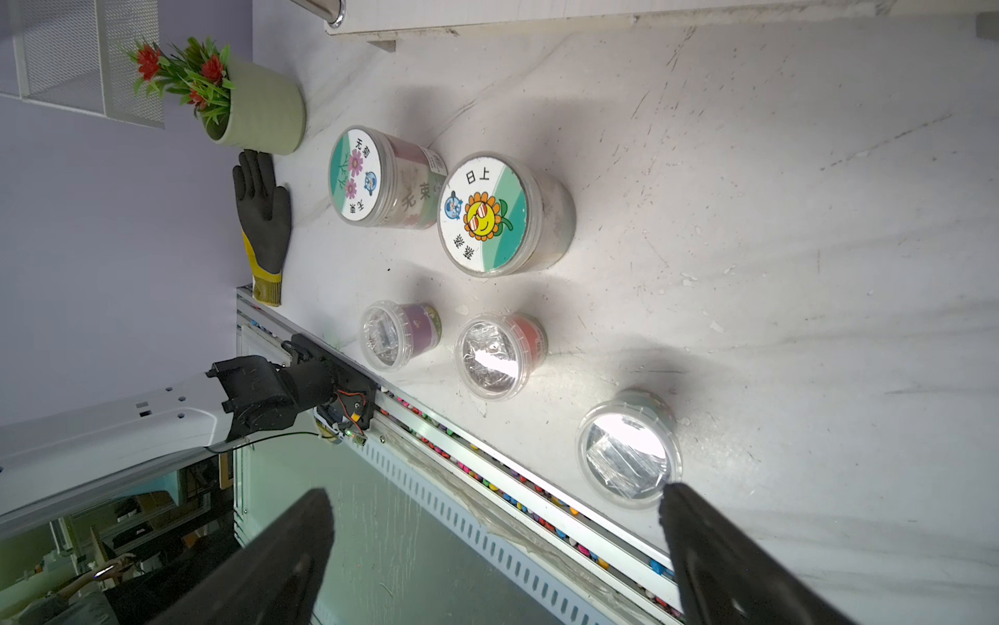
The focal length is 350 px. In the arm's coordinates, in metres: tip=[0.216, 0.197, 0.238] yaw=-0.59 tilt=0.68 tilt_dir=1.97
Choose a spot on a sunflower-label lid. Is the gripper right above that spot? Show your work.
Sunflower-label lid: pixel (484, 200)
Going straight down, the gripper lands at: (652, 346)
Error right in the picture ≈ -0.100 m
Error up in the picture ≈ 0.103 m
Picture right, in the arm's axes = (cos(yaw), sin(yaw)) = (cos(-0.59), sin(-0.59)) = (0.831, -0.556)
Picture up, in the arm's axes = (-sin(yaw), cos(yaw)) = (0.556, 0.831)
Move = error right * picture right + error up * picture up = -0.100 * (0.831, -0.556) + 0.103 * (0.556, 0.831) = (-0.026, 0.141) m
Target = tip + move = (0.216, 0.197) + (-0.026, 0.141) = (0.190, 0.338) m
Length of the move = sqrt((-0.026)^2 + 0.141^2) = 0.143 m
Lined up (within 0.02 m)? 0.143 >= 0.02, so no
